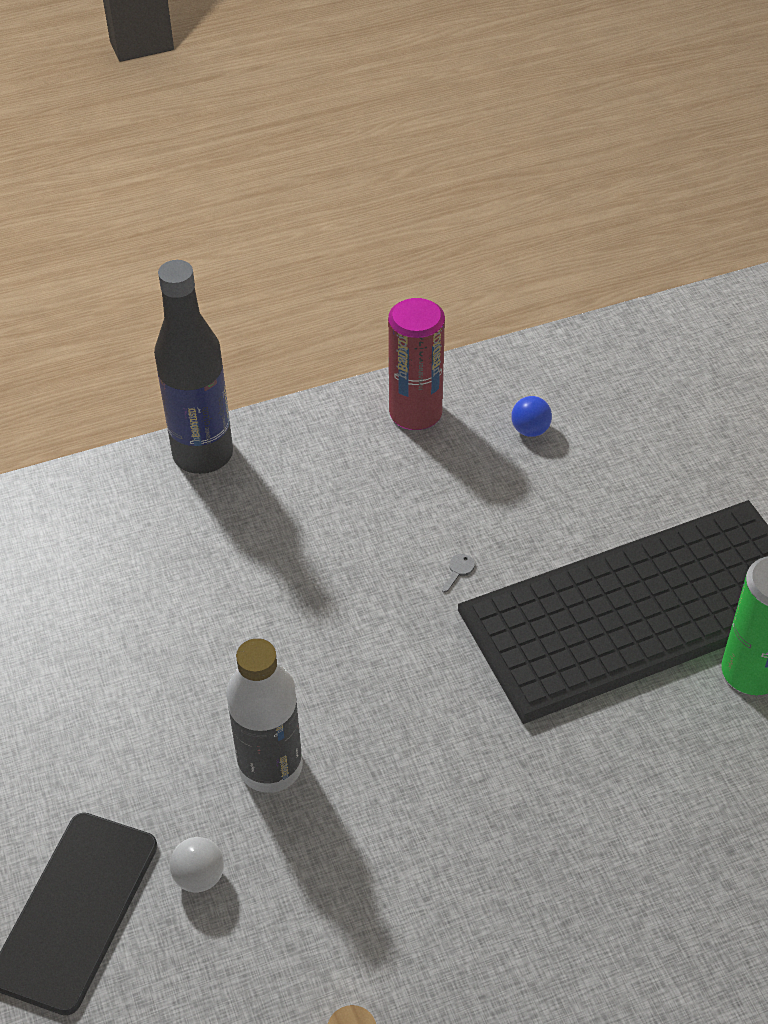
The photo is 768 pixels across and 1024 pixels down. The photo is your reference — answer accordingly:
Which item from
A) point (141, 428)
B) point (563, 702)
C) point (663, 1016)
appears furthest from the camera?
point (141, 428)

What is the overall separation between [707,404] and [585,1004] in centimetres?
64.0

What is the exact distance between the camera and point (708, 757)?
127.2 centimetres

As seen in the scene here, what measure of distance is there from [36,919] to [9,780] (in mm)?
134

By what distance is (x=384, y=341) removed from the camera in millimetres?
2933

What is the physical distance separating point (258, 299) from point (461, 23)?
3.448ft

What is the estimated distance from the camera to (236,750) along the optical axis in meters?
1.23

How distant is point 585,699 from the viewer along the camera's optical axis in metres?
1.30

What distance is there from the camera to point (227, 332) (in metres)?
2.95

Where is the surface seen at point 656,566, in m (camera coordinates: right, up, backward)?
(0.246, -0.049, -1.381)

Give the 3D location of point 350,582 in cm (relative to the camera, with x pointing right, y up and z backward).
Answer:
(-3.1, -6.4, -139.2)

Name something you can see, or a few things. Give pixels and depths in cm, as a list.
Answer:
- phone [74,913]: 118.0 cm
- ball [196,864]: 117.1 cm

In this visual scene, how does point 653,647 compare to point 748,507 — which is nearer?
point 653,647

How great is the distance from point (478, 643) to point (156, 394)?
162.5cm

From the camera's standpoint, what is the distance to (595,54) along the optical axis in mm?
3536

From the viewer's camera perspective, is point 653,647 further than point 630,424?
No

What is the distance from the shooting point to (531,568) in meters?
1.40

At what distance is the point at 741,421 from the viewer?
4.973ft
